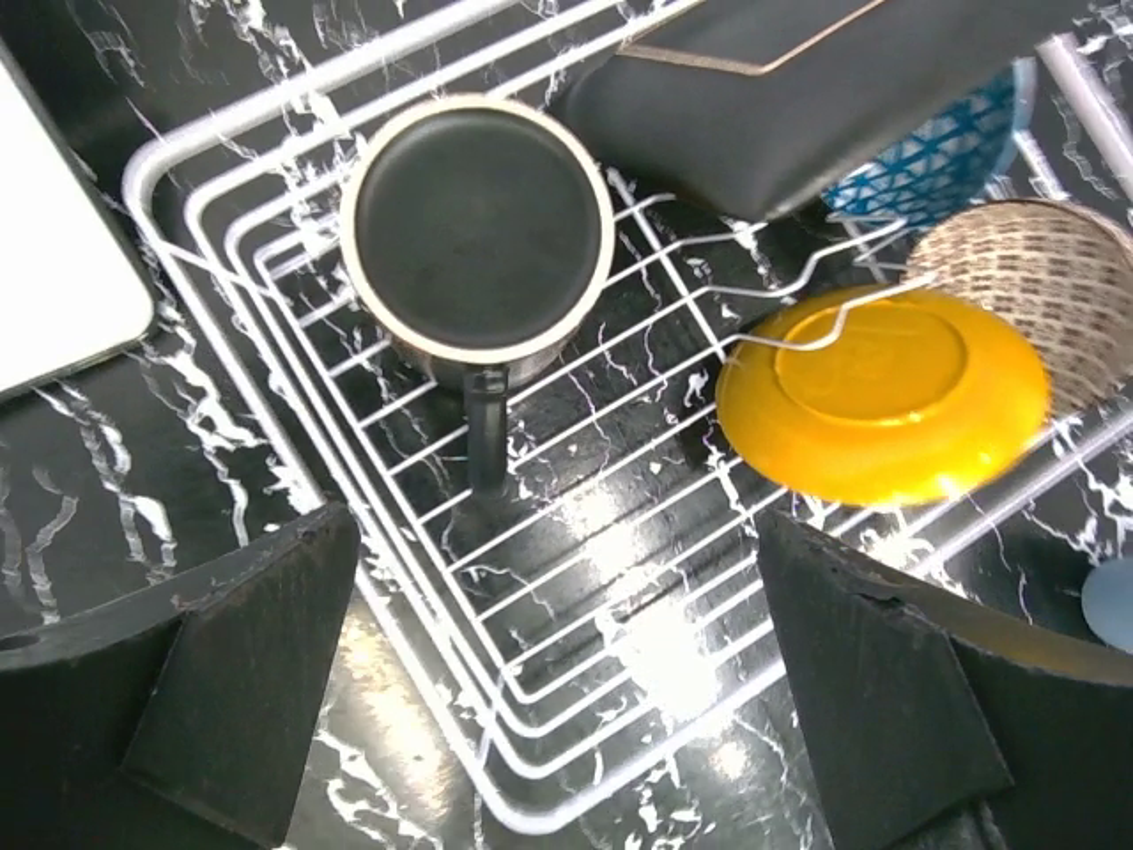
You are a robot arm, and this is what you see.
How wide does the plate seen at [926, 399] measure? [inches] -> roughly 5.6 inches
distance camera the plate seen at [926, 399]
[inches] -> 12.0 inches.
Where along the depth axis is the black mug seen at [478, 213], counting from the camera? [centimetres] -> Maybe 25.8 centimetres.
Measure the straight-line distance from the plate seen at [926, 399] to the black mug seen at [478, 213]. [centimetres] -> roughly 20.9 centimetres
